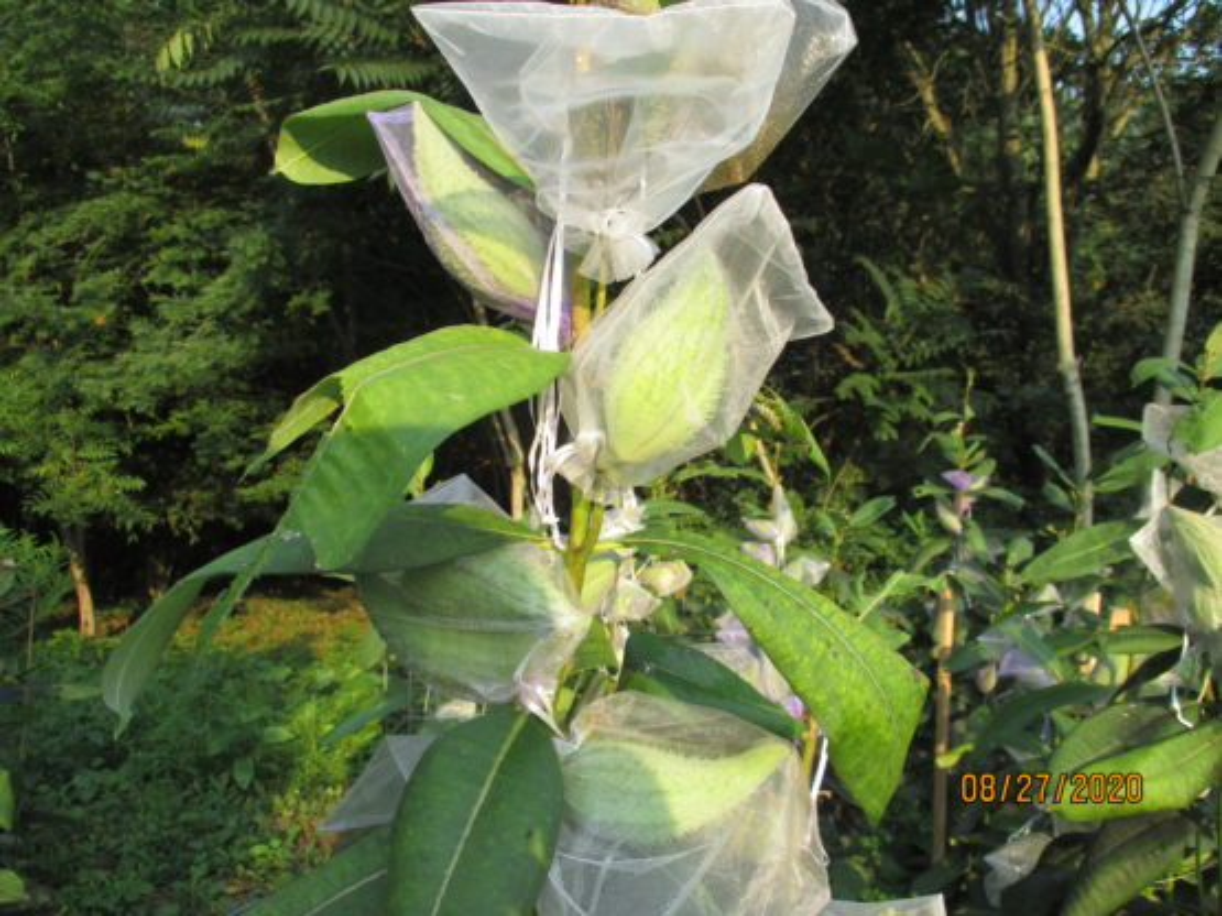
Question: i need the depth for the plant stem at (943, 716)
Answer: around 51.4 in

Question: How long is the green seed pod at (481, 619) in reality?
Answer: around 3.6 in

Question: Tell me the actual length of the pollination bag over pod at (685, 349).
Answer: around 5.4 in

